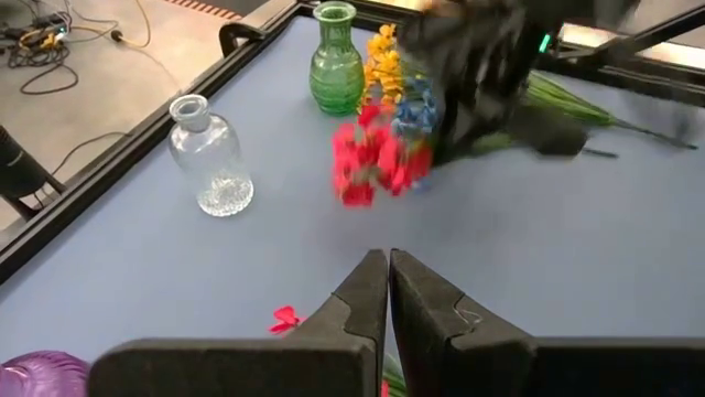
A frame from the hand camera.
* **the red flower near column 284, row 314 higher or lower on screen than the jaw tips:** lower
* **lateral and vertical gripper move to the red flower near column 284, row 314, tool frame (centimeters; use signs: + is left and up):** [7, -12]
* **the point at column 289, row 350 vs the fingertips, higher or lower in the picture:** lower
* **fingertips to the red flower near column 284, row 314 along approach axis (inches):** 5
